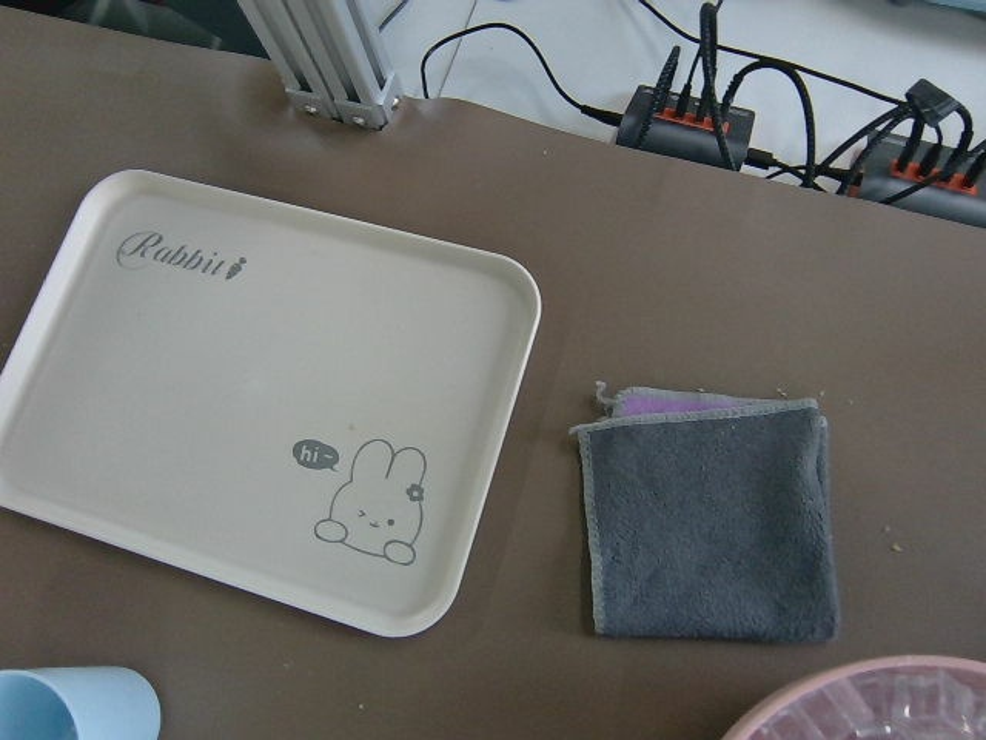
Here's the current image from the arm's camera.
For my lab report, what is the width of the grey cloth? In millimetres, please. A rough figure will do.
122mm
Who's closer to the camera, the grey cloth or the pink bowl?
the pink bowl
